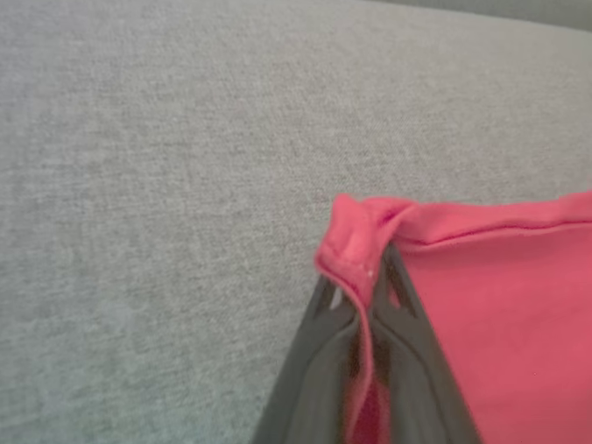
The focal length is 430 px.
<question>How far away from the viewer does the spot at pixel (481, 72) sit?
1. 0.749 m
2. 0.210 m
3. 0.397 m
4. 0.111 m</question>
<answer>2</answer>
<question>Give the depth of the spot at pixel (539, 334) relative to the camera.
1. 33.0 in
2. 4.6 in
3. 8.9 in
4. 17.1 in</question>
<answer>2</answer>
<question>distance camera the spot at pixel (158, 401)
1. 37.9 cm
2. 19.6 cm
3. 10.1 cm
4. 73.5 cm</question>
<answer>3</answer>
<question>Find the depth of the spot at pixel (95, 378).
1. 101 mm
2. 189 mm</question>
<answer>1</answer>
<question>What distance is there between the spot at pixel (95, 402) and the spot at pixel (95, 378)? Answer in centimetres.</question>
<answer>0.5 cm</answer>
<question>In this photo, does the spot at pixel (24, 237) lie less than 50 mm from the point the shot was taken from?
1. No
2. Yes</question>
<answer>1</answer>
